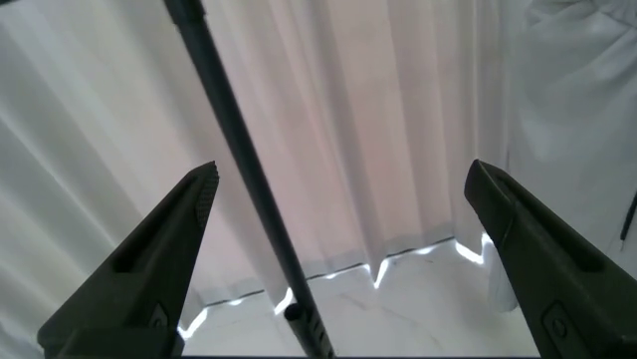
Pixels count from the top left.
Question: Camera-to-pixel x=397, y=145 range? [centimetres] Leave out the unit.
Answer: 108.4

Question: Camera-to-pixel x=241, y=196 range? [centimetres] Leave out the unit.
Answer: 111.7

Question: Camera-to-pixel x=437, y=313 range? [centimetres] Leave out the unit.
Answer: 111.0

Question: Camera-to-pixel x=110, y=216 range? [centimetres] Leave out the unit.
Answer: 110.3

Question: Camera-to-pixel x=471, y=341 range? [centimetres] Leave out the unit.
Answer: 100.6

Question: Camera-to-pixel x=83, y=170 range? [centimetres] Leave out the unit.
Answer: 102.4

